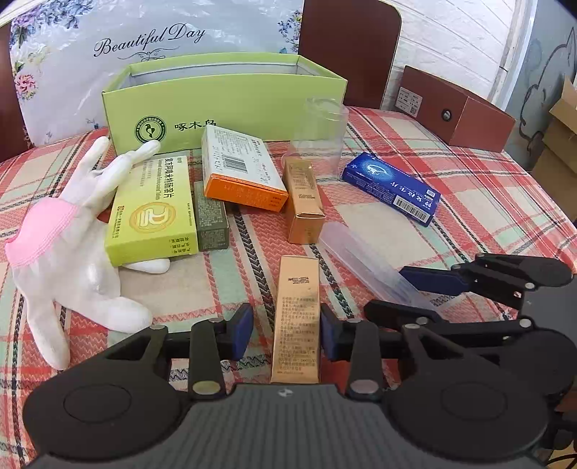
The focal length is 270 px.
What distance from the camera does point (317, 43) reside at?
0.367 metres

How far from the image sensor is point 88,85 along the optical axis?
0.276m

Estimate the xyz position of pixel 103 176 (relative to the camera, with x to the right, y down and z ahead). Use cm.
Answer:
(-14.4, -5.4, 17.3)

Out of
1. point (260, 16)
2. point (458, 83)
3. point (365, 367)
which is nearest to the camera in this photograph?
point (365, 367)

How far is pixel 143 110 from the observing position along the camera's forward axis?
227 mm

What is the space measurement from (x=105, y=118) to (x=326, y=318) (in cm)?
44.9

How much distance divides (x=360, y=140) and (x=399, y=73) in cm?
29.5

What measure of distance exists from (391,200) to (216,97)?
21.6 cm

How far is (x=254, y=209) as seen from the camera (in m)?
0.234

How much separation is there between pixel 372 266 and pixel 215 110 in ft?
0.741

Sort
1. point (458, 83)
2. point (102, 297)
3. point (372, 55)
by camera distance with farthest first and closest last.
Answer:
1. point (458, 83)
2. point (372, 55)
3. point (102, 297)

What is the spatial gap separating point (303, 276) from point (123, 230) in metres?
0.126

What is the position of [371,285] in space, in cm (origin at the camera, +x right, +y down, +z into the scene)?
(6.7, 3.1, 19.8)

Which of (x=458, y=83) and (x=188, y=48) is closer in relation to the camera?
(x=188, y=48)

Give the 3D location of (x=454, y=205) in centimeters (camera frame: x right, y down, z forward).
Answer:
(22.7, -5.2, 30.3)

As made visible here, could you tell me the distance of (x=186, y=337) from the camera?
0.093 metres

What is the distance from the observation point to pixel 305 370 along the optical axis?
11.9 centimetres

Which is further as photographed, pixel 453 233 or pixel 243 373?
pixel 453 233

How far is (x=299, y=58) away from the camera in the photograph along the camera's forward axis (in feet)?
1.205

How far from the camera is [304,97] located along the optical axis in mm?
280

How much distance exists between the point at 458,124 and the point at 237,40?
414mm

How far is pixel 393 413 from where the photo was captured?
0.154ft

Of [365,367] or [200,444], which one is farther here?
[365,367]
